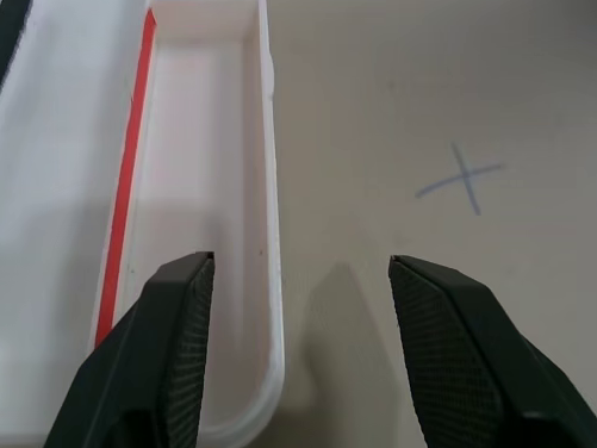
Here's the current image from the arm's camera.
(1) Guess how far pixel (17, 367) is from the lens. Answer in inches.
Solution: about 4 inches
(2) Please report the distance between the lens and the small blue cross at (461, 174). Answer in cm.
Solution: about 15 centimetres
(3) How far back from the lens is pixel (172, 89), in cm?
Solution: about 16 centimetres
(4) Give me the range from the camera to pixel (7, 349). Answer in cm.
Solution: about 11 centimetres
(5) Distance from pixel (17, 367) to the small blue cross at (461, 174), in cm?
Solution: about 13 centimetres
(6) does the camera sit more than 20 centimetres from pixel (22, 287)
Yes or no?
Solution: no
